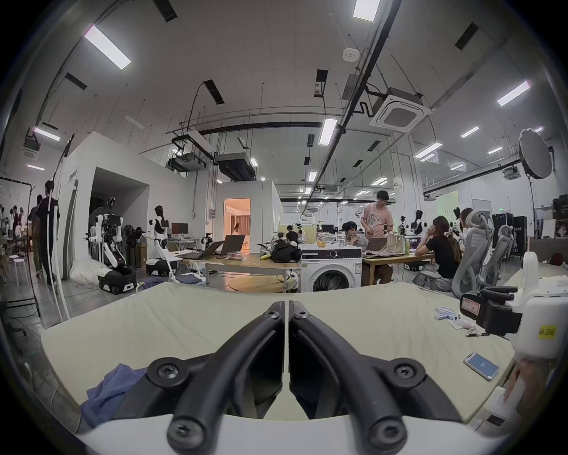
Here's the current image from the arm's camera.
Question: Are the camera and the surface at [260, 296] separated by more than 2 m? True or false?
Answer: False

Question: Give the 3D distance separating the surface at [260, 296] and the surface at [349, 263].
Answer: ~0.87 m

Question: how far away is the surface at [236, 214] from the surface at [209, 180]
Answer: ~1.71 m

Question: How much is the distance from the surface at [245, 87] to the surface at [176, 143]?
Answer: ~2.76 m

Question: Find the depth of the surface at [176, 143].
Answer: ~4.27 m

Question: Could you figure out which of the surface at [209, 180] and the surface at [349, 263] is farther away?
Answer: The surface at [209, 180]

Question: which one is more distant the surface at [236, 214] or the surface at [245, 87]
Answer: The surface at [236, 214]

